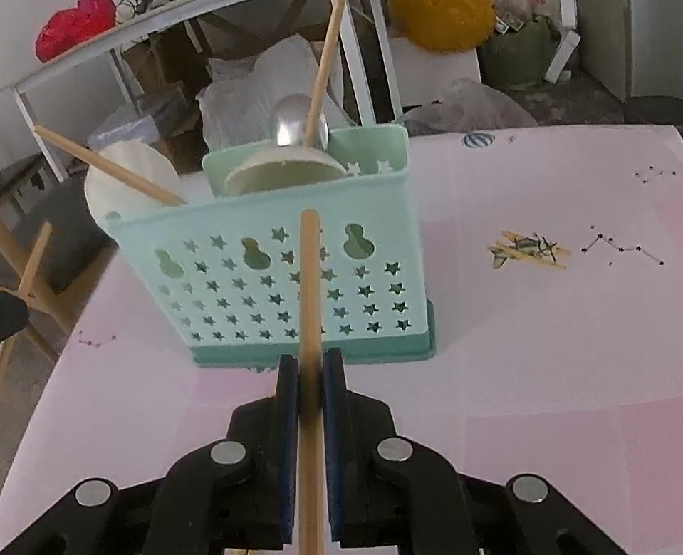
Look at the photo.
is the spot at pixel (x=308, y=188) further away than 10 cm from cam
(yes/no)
Yes
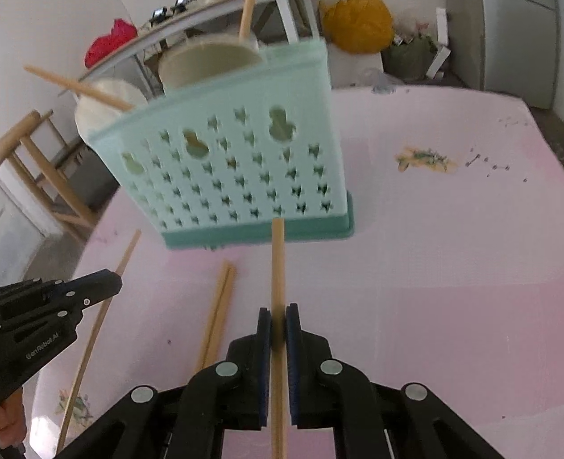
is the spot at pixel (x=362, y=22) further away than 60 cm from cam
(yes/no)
Yes
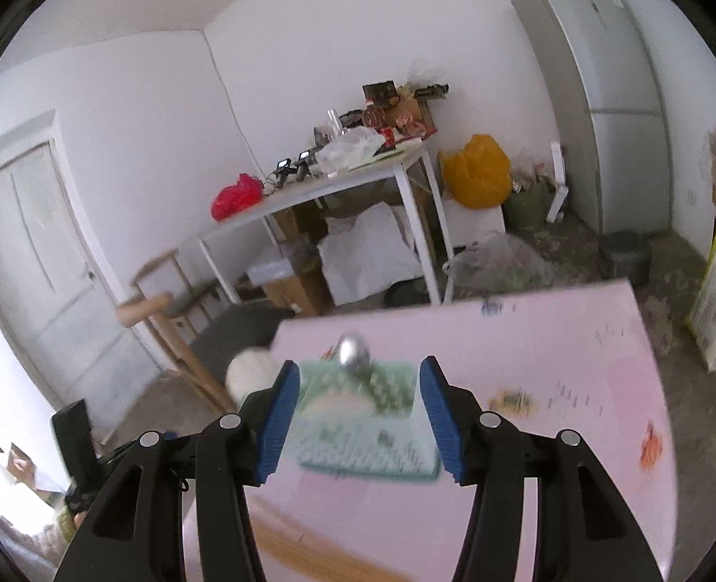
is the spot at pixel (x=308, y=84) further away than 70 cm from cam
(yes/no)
Yes
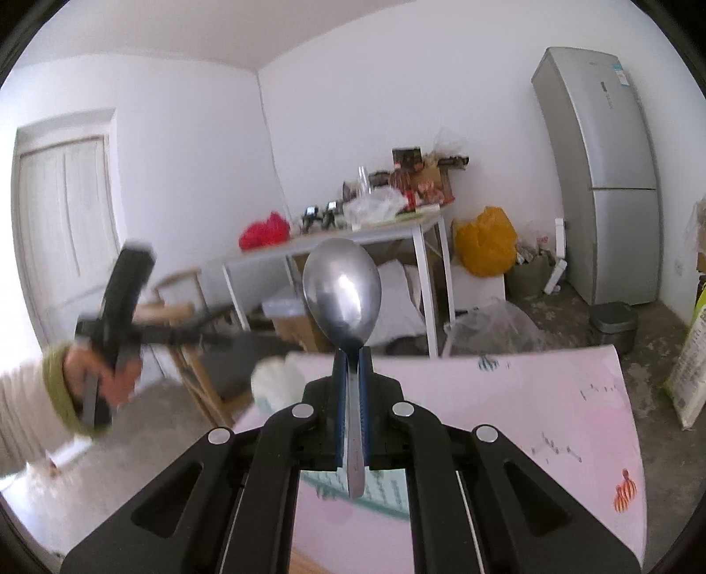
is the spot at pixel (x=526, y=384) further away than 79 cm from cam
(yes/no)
No
